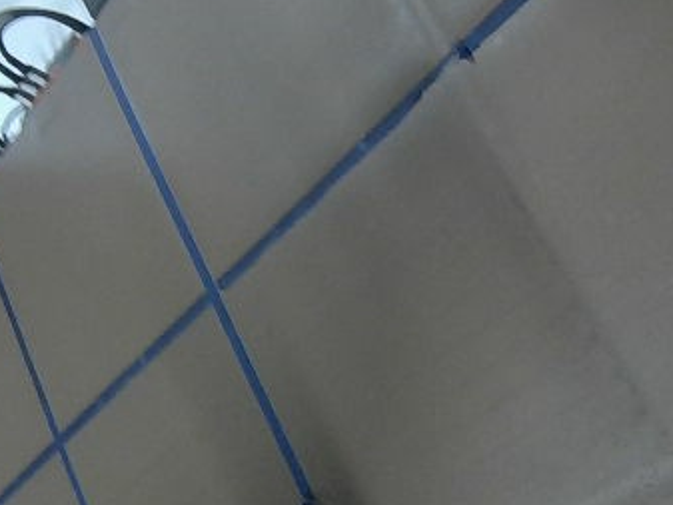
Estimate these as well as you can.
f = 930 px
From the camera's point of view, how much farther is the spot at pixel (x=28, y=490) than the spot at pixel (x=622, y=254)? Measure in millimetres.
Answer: 371 millimetres
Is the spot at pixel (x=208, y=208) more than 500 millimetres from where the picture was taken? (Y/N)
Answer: Y
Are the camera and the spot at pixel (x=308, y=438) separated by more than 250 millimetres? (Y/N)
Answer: Y
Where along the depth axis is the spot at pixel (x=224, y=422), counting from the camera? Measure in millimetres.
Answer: 645 millimetres
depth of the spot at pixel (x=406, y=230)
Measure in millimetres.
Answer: 532 millimetres
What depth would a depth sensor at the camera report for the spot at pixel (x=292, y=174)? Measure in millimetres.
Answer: 589 millimetres
